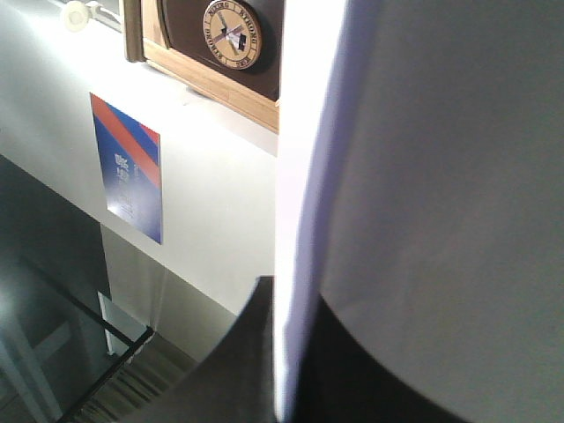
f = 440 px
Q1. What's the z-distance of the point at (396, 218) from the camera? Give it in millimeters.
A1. about 244 mm

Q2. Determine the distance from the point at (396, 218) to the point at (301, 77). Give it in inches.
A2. about 5.6 in

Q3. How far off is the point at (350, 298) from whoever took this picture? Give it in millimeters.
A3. about 329 mm

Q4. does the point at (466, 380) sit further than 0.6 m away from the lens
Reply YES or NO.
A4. NO

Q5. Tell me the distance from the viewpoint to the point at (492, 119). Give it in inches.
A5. about 8.1 in

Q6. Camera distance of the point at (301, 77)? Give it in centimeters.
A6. about 12.3 cm

